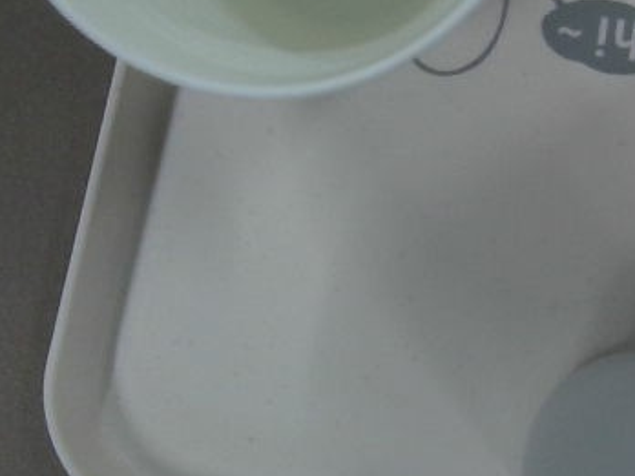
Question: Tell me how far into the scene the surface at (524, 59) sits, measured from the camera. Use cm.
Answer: roughly 19.0 cm

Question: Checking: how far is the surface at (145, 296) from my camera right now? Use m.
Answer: roughly 0.215 m

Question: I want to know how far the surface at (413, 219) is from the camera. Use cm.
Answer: roughly 20.1 cm

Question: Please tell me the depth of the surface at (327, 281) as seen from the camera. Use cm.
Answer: roughly 20.7 cm

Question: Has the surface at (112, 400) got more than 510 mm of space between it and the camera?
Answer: no

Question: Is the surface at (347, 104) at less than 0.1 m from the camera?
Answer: no

